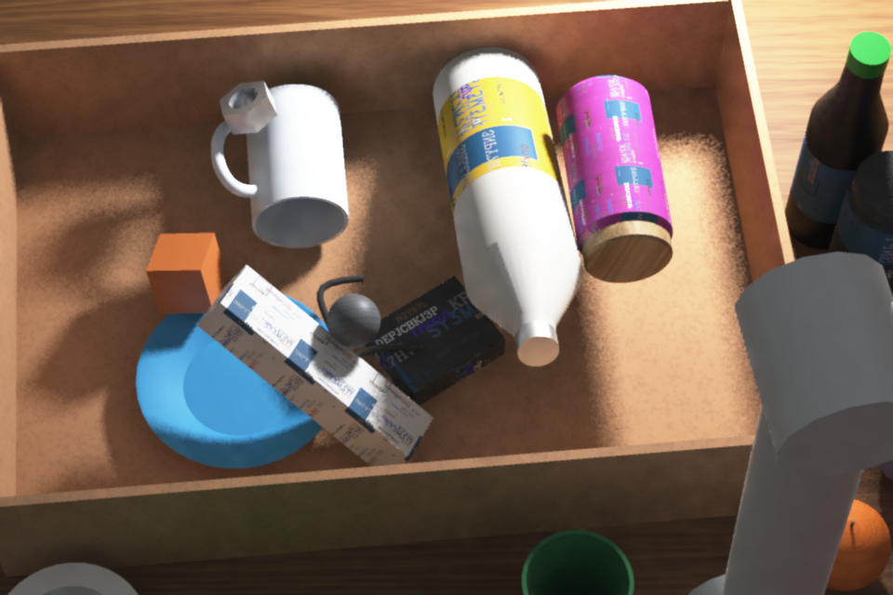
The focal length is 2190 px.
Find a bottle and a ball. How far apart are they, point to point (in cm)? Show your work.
Bottle: at (507, 197), depth ≈ 162.6 cm
Ball: at (353, 320), depth ≈ 161.5 cm
Offset in the image plane ≈ 14.5 cm
Depth offset = 162.6 - 161.5 = 1.1 cm
Straight-line distance = √(offset in the image plane² + depth offset²) = √(14.5² + 1.1²) = 14.5 cm
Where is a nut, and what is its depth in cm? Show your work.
Location: (248, 108)
Opposite edges: (225, 119), (270, 96)
Size in the image = √((270 - 225)² + (119 - 96)²) = 51 px
Real size ≈ 4.0 cm
Distance = focal length × real size / size in the image = 2190 × 4.0 / 51 = 171.8 cm
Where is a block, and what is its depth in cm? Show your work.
Location: (186, 272)
Opposite edges: (185, 233), (187, 312)
Size in the image = √((187 - 185)² + (312 - 233)²) = 79 px
Real size ≈ 6.2 cm
Distance = focal length × real size / size in the image = 2190 × 6.2 / 79 = 171.9 cm
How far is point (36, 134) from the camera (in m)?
1.818
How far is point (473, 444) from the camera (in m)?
1.679
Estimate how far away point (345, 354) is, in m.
1.638
